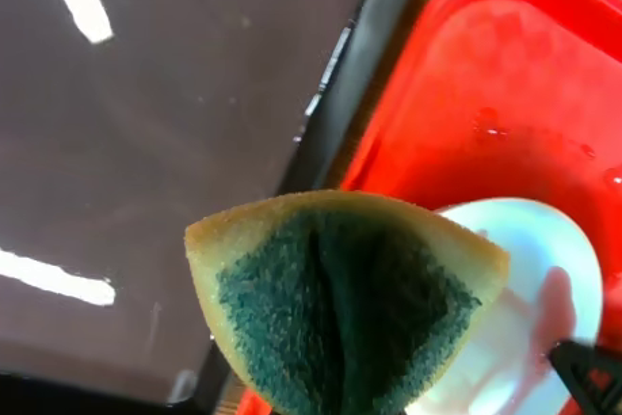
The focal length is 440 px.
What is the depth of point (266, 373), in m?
0.072
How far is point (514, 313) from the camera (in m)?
0.256
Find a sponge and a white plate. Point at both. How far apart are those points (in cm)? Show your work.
Sponge: at (350, 284), depth: about 7.7 cm
White plate: at (485, 411), depth: about 28.2 cm
Difference across the image: about 14.1 cm
Depth difference = 28.2 - 7.7 = 20.5 cm
Total distance = sqrt(difference across the image^2 + depth difference^2) = sqrt(14.1^2 + 20.5^2) = 24.9 cm
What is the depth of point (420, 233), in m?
0.080
